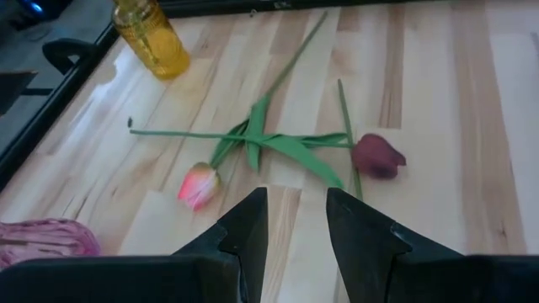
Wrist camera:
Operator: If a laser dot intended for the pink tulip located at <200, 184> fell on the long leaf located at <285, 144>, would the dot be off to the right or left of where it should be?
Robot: right
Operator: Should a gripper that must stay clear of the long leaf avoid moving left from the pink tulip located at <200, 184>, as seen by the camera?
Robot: no
